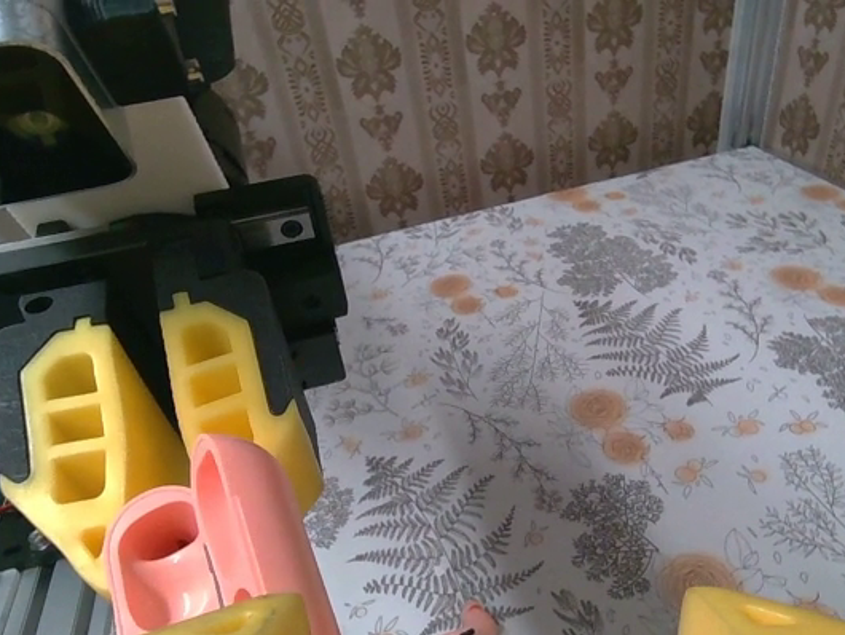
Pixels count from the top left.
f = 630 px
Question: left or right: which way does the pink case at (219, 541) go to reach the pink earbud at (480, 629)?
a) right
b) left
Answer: a

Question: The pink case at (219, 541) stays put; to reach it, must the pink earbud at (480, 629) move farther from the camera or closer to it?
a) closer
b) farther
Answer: a

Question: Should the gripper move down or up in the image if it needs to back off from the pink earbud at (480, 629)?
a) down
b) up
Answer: b

